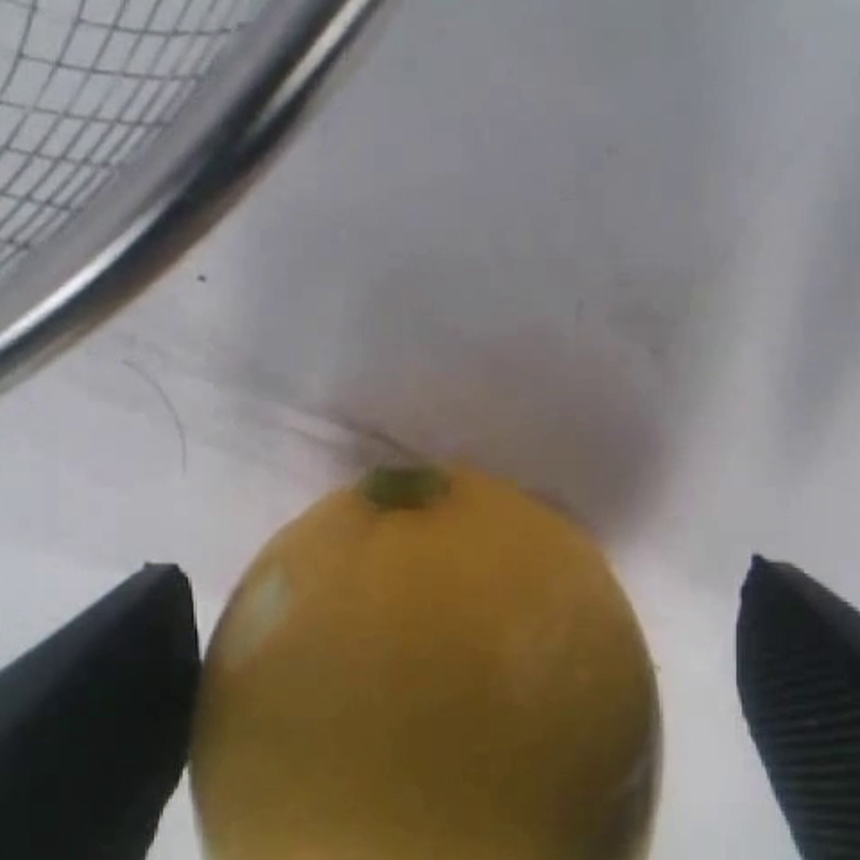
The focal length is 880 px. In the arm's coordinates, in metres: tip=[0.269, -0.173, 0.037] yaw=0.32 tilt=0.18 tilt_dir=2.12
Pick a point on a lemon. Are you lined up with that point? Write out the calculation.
Lemon: at (427, 665)
Going straight down, the gripper lands at: (469, 625)
Error right in the image ~ -0.004 m
Error up in the image ~ 0.008 m, after correcting for the viewing angle (in raw pixels, the point is below the landing spot)
Image right, in the arm's axes = (cos(yaw), sin(yaw)) = (cos(0.32), sin(0.32)) = (0.949, 0.315)
Image up, in the arm's axes = (-sin(yaw), cos(yaw)) = (-0.315, 0.949)
Move = error right * image right + error up * image up = -0.004 * (0.949, 0.315) + 0.008 * (-0.315, 0.949) = (-0.006, 0.006) m
Target = tip + move = (0.269, -0.173) + (-0.006, 0.006) = (0.263, -0.167) m
Distance to move = sqrt((-0.006)**2 + 0.006**2) = 0.008 m
Lined up (within 0.02 m)? 0.008 < 0.02, so yes
